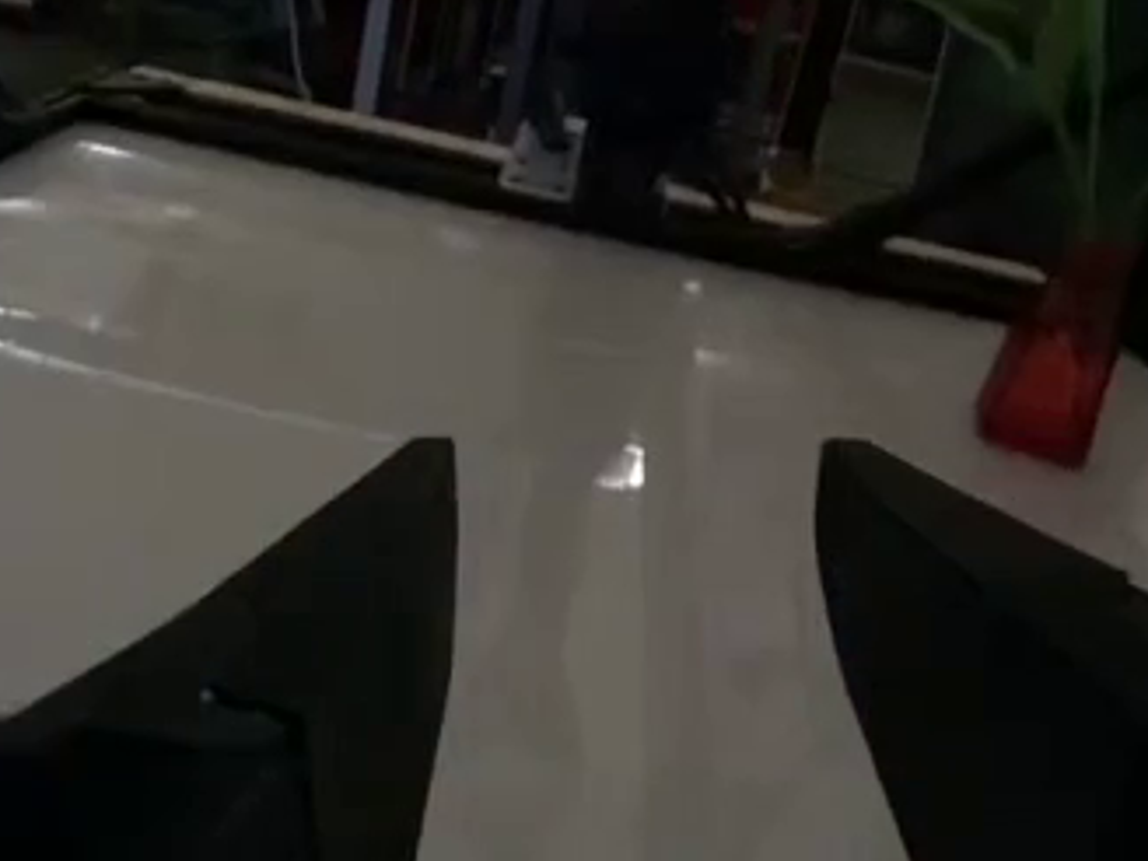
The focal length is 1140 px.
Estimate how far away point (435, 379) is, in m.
0.52
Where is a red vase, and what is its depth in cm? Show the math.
Location: (1044, 390)
Endpoints: (1026, 453), (1091, 243)
Size in the image = √((1091 - 1026)² + (453 - 243)²) = 220 px
Real size ≈ 10.9 cm
Distance = focal length · real size / size in the image = 1140 · 10.9 / 220 = 56.5 cm
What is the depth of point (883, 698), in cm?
8.9
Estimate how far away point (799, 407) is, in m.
0.57
